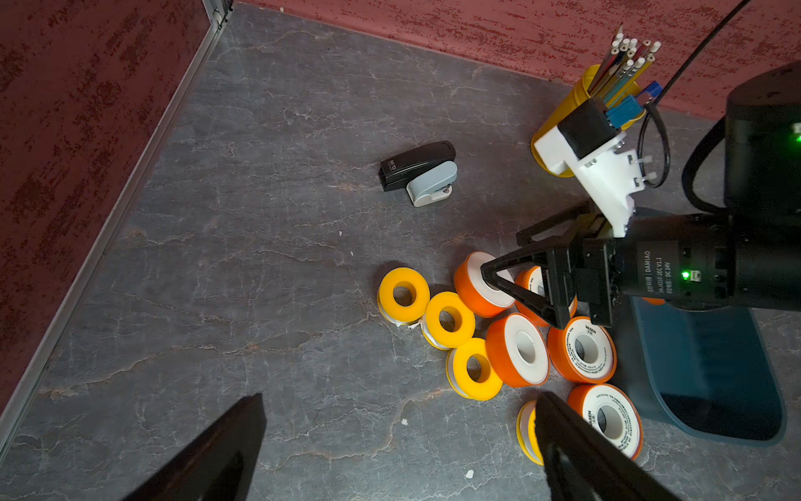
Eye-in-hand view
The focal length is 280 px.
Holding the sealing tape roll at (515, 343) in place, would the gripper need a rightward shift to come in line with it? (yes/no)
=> yes
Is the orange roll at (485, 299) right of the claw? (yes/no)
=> yes
